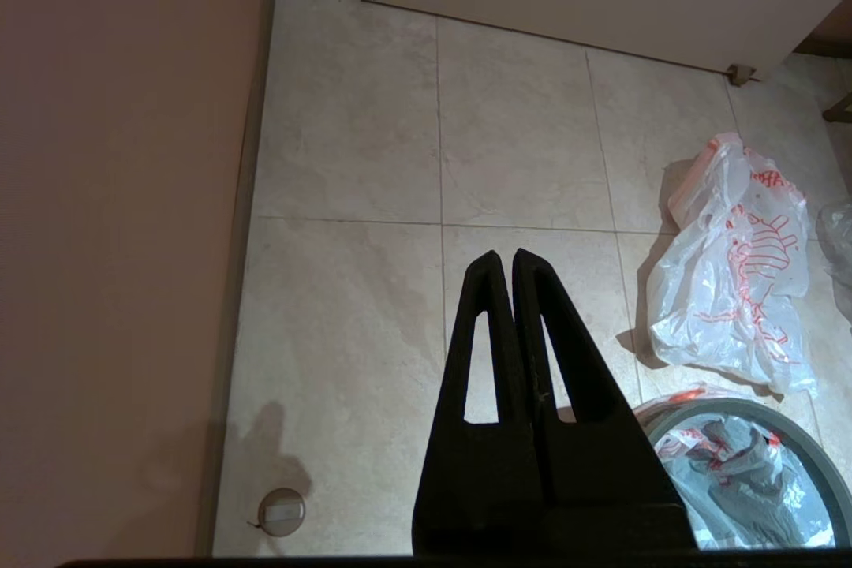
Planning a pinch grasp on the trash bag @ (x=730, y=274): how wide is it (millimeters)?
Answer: About 257 mm.
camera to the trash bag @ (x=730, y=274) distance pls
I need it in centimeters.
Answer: About 77.9 cm.
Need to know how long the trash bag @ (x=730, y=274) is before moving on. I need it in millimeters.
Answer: About 386 mm.
